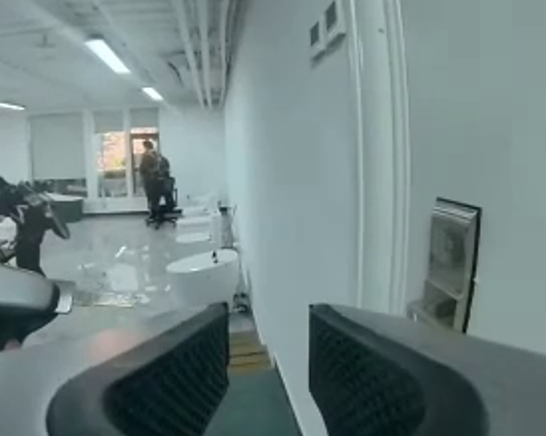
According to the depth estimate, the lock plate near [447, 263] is 0.3 meters from the camera.
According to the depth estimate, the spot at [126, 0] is 1.8 meters from the camera.
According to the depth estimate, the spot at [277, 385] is 1.6 meters from the camera.
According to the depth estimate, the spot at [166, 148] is 4.1 meters from the camera.
